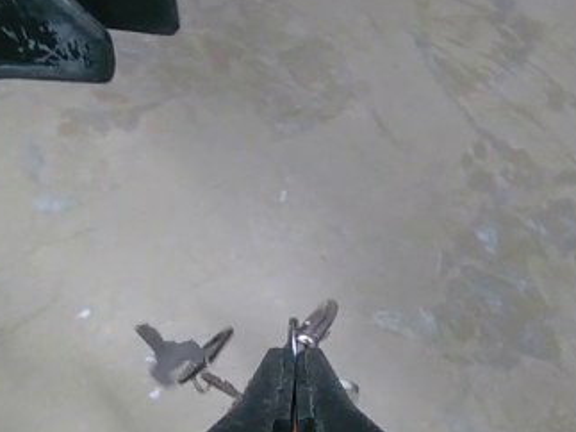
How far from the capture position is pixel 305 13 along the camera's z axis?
56.4 cm

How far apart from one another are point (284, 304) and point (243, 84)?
0.178m

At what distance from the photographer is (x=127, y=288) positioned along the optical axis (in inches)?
17.81

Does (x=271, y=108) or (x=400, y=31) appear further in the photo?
(x=400, y=31)

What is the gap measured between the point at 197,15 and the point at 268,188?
0.553 feet

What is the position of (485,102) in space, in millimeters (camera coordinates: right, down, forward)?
(144, -82, 518)

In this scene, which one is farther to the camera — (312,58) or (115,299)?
(312,58)

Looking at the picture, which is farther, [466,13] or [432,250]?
[466,13]

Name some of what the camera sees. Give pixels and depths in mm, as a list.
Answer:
- dark-headed key (179, 357): 428 mm

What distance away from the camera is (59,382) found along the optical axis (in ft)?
1.386

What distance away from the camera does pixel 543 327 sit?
431mm

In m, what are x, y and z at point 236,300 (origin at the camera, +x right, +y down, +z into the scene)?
(-0.033, 0.055, 0.447)

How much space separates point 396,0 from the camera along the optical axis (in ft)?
1.865

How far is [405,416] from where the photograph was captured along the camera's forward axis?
1.333ft

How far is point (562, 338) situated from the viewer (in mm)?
428

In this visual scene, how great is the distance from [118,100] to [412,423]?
31.1cm

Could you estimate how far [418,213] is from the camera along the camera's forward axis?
474mm

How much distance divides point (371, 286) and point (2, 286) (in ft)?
0.787
